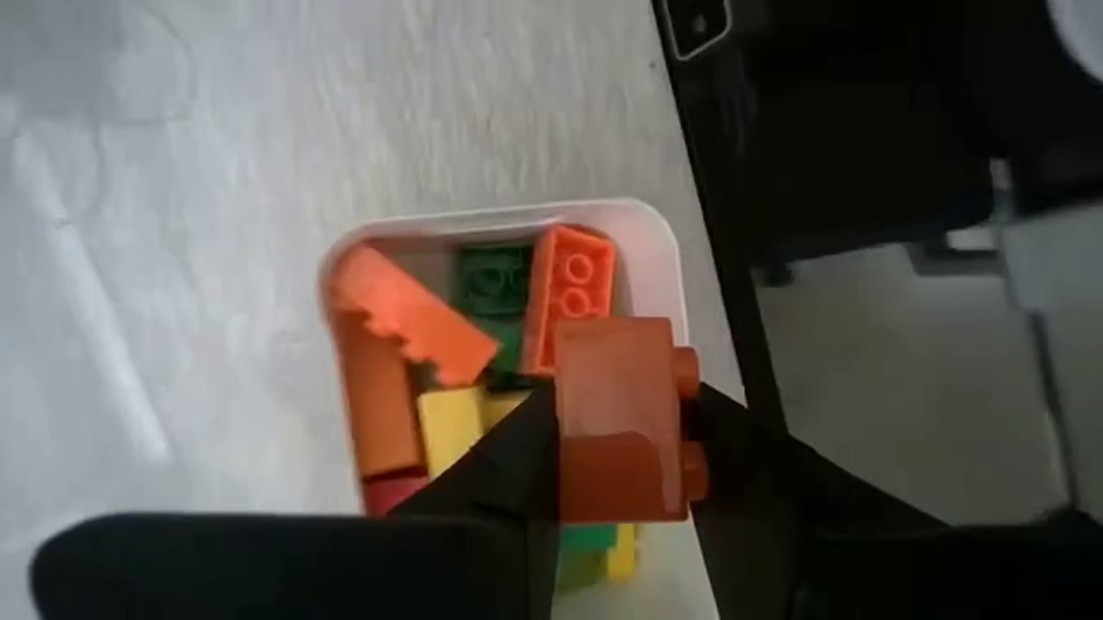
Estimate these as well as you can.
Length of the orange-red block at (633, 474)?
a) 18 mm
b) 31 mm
b)
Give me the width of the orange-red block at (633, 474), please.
19 mm
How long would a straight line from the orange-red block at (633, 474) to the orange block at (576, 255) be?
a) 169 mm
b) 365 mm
a)
